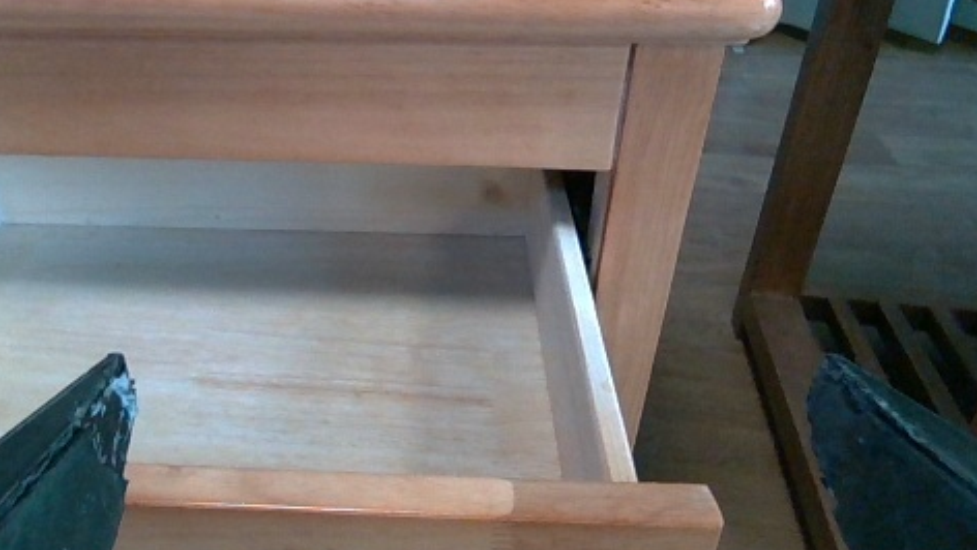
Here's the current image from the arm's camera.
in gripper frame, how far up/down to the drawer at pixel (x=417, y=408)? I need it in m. Down 0.222 m.
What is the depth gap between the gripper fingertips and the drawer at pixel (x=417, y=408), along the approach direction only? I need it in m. 0.217 m.
